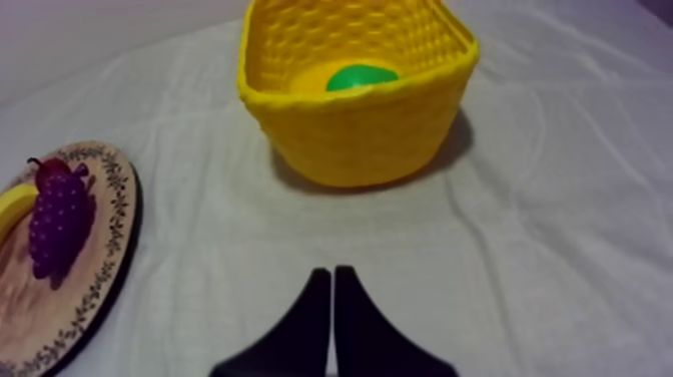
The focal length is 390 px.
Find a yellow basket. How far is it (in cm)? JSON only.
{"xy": [352, 135], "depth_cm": 26.7}
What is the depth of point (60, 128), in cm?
45.1
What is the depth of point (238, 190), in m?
0.342
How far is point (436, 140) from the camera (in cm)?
30.7
